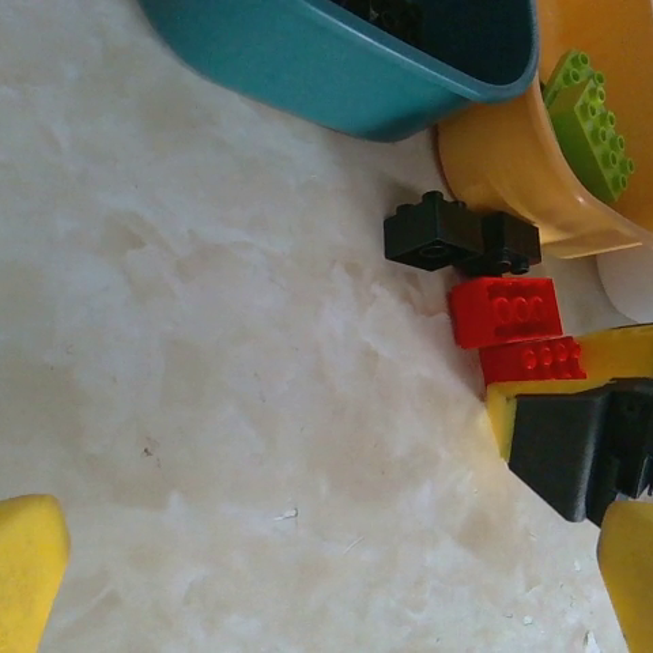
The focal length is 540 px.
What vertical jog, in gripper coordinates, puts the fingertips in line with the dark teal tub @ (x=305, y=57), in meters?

Up by 0.076 meters.

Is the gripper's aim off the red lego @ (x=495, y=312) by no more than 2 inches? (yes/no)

No.

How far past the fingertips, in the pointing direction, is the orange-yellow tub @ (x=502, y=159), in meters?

Around 0.185 meters.

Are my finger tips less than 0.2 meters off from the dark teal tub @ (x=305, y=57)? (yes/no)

Yes.

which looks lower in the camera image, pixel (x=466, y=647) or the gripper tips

Pixel (x=466, y=647).

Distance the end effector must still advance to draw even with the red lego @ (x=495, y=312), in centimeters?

Around 16.0 centimeters.

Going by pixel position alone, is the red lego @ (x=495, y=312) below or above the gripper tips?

Above.

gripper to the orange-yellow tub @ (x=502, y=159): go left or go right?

Right.

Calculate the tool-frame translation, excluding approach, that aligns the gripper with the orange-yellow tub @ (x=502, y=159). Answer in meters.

Right by 0.078 meters, then up by 0.035 meters.

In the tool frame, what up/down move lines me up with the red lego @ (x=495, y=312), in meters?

Down by 0.030 meters.

